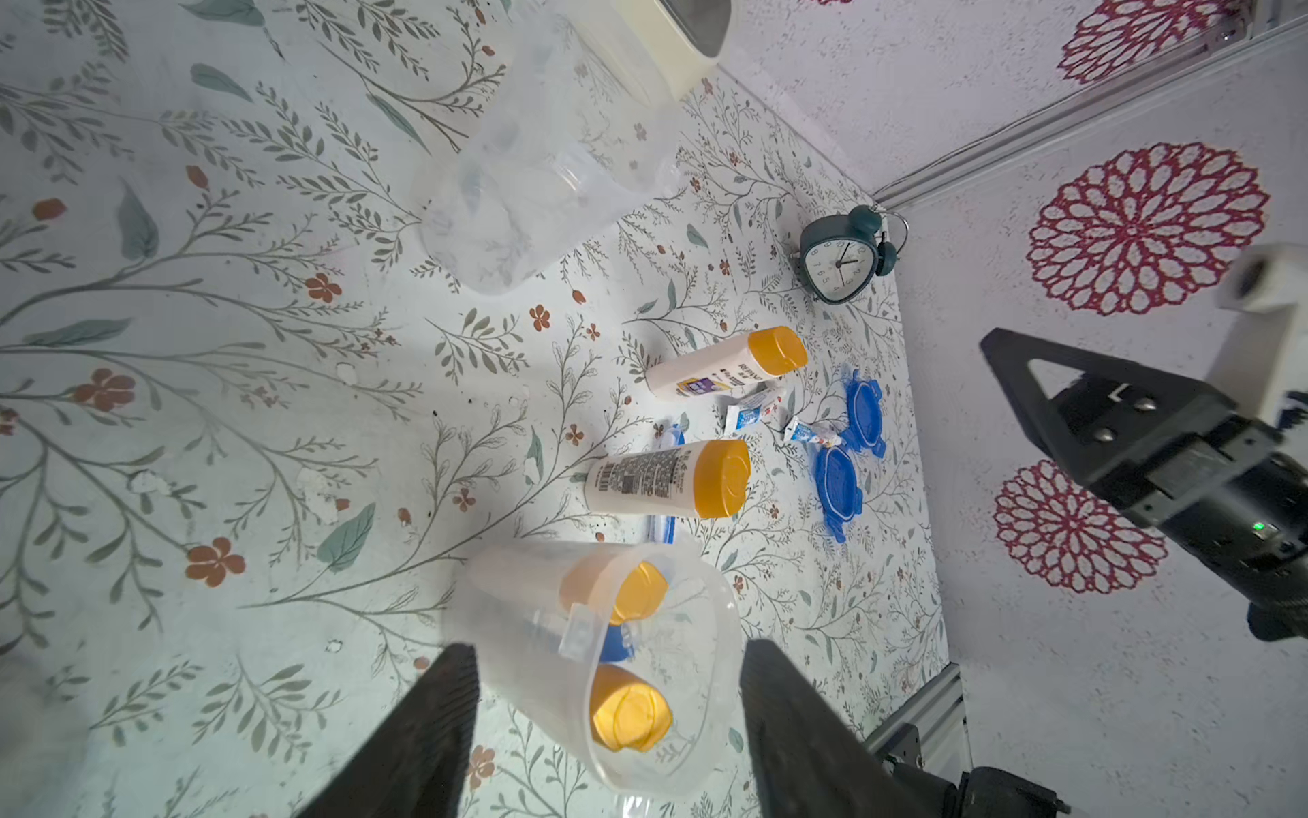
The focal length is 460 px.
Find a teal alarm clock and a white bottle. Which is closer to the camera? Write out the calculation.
Teal alarm clock: at (842, 257), depth ≈ 51.4 cm
White bottle: at (756, 356), depth ≈ 28.3 cm
Compare the depths: 28.3 < 51.4
Answer: white bottle
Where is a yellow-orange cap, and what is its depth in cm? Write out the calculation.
Pixel: (724, 458)
Edge pixels: (722, 440), (722, 517)
Span in the image = 517 − 440 = 77 px
Actual span ≈ 3.7 cm
Depth = focal length × actual span ÷ span in the image = 460 × 3.7 ÷ 77 = 22.1 cm
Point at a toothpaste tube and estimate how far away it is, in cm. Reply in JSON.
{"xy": [746, 413], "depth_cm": 41.4}
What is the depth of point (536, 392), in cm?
29.6
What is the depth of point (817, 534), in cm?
48.4
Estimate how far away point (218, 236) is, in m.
0.206
